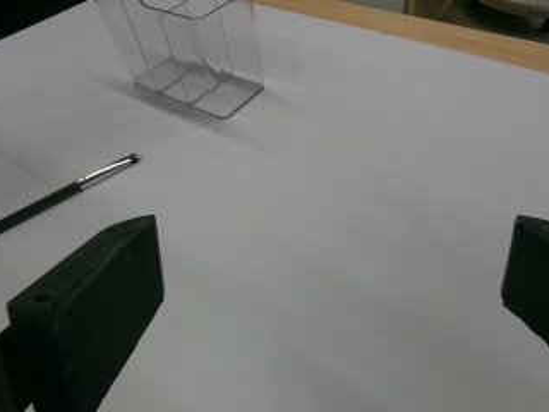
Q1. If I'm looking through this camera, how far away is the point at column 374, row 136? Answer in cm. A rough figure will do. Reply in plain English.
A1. Close to 29 cm.

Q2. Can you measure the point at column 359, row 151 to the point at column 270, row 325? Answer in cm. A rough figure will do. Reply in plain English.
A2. The distance is about 15 cm.

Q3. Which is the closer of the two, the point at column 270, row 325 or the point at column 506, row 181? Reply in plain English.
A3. the point at column 270, row 325

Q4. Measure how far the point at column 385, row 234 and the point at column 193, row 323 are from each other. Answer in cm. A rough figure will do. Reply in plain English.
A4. Just about 12 cm.

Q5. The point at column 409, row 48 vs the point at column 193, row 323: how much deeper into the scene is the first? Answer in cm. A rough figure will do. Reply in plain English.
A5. Estimated 16 cm.

